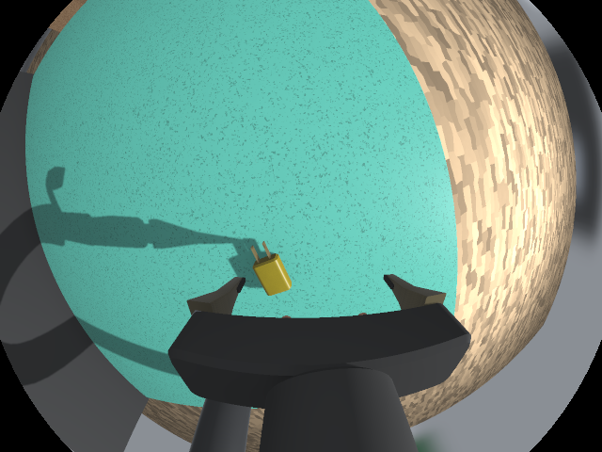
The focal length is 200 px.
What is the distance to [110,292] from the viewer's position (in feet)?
0.720

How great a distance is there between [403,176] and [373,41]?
6.39 inches

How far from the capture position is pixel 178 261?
0.205 metres

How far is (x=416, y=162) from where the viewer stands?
0.184 meters

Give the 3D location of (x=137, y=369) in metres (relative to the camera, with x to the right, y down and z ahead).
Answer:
(-0.399, 0.350, 0.279)

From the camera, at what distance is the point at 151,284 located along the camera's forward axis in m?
0.214

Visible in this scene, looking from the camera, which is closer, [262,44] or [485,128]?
[262,44]

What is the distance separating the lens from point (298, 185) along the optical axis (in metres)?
0.188

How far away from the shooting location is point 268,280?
0.194 metres

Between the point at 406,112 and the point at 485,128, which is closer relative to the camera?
the point at 406,112

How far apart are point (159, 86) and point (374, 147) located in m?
0.255

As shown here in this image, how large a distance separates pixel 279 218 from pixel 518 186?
1848 millimetres

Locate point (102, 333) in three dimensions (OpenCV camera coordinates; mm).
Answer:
(-472, 255, 252)

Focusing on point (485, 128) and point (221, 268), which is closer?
point (221, 268)

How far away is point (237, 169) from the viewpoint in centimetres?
18.3

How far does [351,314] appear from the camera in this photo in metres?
0.229

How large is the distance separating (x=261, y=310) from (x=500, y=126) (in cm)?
170.0
